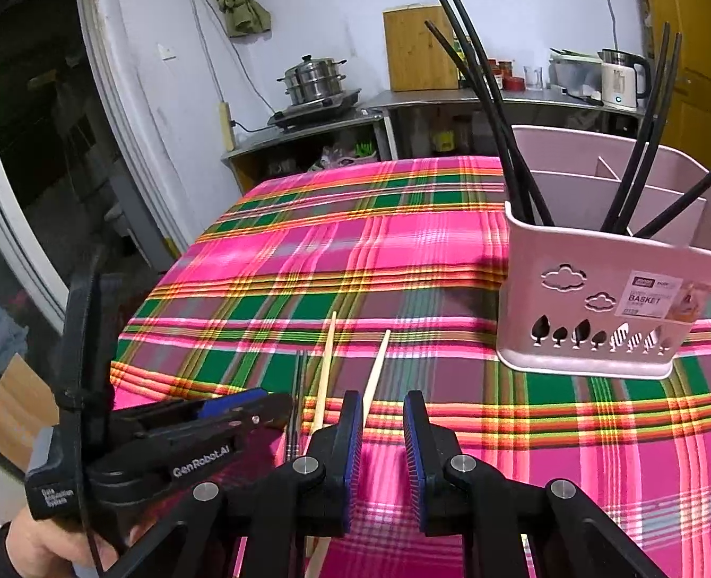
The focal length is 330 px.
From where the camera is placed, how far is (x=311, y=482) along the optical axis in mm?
69

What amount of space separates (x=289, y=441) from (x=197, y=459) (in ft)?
0.308

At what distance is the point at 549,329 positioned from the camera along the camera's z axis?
17.7cm

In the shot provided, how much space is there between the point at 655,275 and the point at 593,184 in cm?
6.4

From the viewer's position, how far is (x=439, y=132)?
1.363 metres

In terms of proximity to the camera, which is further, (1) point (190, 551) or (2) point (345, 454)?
(2) point (345, 454)

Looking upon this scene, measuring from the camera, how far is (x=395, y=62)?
4.209 feet

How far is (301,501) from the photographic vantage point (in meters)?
0.064

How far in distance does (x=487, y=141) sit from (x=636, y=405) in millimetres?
1459

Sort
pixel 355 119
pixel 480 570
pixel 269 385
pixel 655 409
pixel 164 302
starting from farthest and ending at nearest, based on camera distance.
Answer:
pixel 355 119, pixel 164 302, pixel 269 385, pixel 655 409, pixel 480 570

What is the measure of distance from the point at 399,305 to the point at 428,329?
1.57 inches

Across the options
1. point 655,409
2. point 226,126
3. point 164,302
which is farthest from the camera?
point 226,126

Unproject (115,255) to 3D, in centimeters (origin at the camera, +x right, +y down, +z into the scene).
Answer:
(-234.6, -38.8, 254.8)

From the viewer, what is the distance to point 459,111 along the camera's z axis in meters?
1.290

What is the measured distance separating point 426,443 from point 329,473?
0.029m

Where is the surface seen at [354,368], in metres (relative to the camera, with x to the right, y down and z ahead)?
(-0.001, 0.059, 0.240)

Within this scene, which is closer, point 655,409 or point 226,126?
point 655,409

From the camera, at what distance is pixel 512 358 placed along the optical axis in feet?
0.667

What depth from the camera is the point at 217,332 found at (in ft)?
1.040

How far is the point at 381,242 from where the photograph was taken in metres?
0.361

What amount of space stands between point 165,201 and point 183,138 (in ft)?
0.892

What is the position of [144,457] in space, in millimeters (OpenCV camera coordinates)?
(-90, 66, 101)
